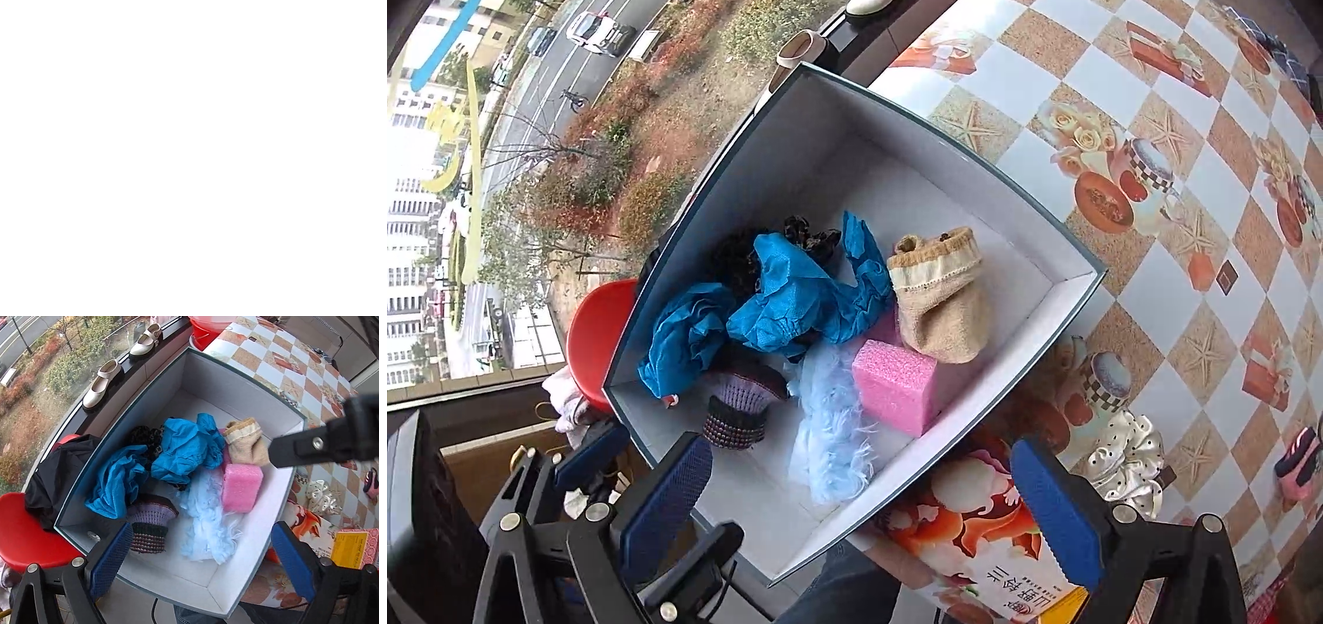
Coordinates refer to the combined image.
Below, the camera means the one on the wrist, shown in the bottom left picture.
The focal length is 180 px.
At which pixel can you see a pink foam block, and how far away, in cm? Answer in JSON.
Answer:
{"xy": [241, 489], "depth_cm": 22.9}

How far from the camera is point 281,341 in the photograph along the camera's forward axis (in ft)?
1.326

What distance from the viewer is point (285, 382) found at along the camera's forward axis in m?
0.361

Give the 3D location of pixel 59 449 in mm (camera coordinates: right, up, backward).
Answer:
(-349, 56, -397)

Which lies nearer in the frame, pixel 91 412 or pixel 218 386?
pixel 218 386

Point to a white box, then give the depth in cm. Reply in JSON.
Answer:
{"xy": [236, 401], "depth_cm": 27.4}

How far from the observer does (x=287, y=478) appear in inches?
7.82

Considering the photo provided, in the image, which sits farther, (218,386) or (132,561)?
(218,386)

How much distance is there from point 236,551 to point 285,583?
14.4cm

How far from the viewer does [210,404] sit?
0.309m

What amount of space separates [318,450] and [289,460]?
0.070ft

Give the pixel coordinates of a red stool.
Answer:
[25,535]

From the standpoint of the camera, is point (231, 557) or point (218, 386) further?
point (218, 386)

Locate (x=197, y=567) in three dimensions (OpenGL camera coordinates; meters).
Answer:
(0.010, -0.140, -0.239)

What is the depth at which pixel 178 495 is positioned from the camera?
0.237 m

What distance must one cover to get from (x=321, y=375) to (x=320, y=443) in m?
0.558

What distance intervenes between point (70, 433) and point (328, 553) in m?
0.861

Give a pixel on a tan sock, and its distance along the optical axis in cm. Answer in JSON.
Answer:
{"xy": [246, 444], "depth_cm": 22.9}

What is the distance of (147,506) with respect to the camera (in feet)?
0.691

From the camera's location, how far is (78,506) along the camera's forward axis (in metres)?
0.175

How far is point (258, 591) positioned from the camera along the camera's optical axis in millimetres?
239
